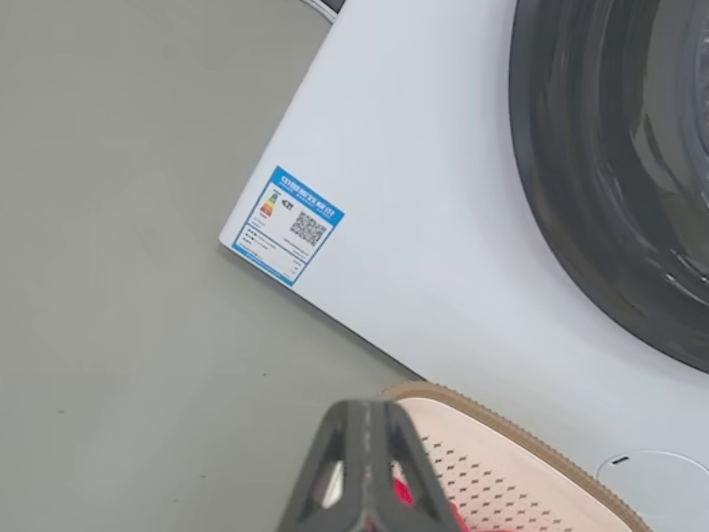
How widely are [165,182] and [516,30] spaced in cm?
38.9

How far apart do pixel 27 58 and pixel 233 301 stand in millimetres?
312

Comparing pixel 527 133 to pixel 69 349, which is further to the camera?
pixel 69 349

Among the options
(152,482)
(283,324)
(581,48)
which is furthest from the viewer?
(283,324)

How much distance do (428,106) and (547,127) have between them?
8.7cm

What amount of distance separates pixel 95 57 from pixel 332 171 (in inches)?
13.61

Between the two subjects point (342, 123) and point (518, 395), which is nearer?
point (342, 123)

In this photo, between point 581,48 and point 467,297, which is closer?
point 581,48

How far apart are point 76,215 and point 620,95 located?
1.473 ft

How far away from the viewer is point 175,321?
0.595 meters

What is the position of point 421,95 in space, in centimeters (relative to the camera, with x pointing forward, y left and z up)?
(49.4, -4.7, 11.7)

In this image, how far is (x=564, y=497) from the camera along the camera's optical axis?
529mm

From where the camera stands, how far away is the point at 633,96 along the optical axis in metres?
0.448

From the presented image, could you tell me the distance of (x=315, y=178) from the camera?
561mm

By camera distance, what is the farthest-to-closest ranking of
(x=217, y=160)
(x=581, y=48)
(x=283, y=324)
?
(x=217, y=160) > (x=283, y=324) > (x=581, y=48)

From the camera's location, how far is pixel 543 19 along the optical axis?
422 mm

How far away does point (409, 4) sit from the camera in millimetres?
463

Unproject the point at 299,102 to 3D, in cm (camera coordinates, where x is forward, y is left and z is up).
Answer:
(52.8, 4.0, 11.9)

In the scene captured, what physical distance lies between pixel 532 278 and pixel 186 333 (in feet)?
0.982

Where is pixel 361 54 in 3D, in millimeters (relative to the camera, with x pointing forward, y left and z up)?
(492, -6, 143)

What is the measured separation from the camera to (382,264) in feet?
1.932

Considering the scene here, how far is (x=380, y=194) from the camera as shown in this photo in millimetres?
550

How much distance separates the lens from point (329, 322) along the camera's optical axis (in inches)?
27.03
